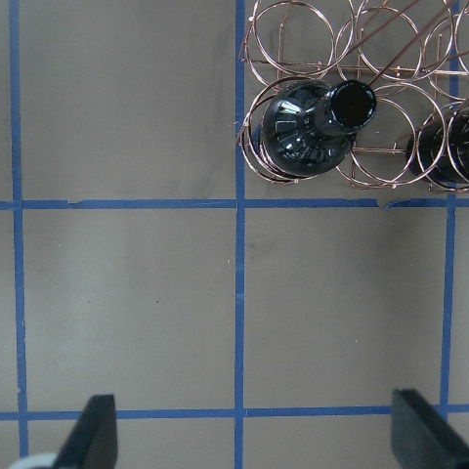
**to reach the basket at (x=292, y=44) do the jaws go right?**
yes

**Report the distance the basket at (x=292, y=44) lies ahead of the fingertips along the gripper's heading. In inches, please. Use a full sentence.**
The forward offset of the basket at (x=292, y=44) from the gripper's fingertips along the gripper's axis is 13.9 in.

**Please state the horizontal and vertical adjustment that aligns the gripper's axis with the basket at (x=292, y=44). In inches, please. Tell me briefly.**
Go 2.7 in to the right and 9.2 in up.

